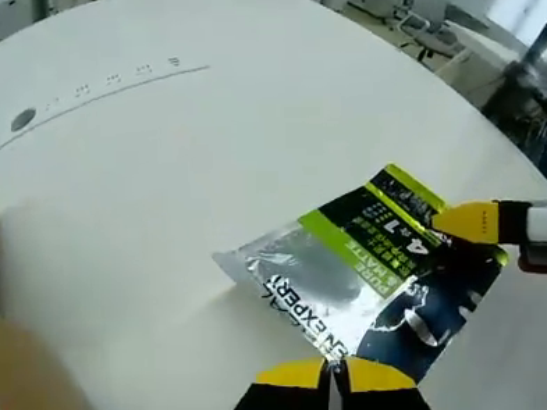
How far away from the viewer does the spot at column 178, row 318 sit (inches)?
6.5in.

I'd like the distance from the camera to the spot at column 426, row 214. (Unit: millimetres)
184mm.

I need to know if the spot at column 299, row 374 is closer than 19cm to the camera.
Yes.

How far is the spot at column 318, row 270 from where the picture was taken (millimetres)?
146mm.

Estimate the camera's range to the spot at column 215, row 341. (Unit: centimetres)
16.0cm.

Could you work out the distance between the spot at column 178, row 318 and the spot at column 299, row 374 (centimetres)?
10.7cm.

